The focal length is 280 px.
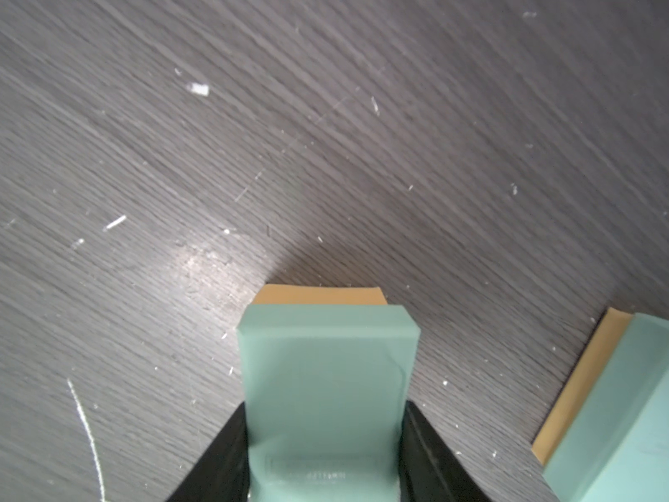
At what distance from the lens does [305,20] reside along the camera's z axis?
94 mm

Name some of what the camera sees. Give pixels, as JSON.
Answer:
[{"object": "lift-off lid box", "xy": [326, 356]}]

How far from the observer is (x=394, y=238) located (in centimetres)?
11.2

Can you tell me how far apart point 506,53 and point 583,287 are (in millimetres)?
93

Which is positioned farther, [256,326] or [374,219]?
[374,219]

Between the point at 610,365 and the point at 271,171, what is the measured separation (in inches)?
5.97

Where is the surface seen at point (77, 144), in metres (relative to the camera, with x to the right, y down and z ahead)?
(-0.093, -0.036, 0.102)

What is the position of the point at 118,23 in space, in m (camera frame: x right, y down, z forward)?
(-0.072, -0.070, 0.093)

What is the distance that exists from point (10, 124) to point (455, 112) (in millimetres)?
160

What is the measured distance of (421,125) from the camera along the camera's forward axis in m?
0.10

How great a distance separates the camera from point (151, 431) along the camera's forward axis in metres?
0.13

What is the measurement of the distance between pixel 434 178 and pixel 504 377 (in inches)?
3.63

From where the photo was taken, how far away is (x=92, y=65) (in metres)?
0.10

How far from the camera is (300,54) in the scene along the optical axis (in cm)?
9.6

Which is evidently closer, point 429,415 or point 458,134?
point 458,134

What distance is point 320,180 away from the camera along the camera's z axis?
0.348 feet

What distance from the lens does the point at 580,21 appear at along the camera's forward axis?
0.10 m

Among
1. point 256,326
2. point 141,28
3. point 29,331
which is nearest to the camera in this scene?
point 256,326
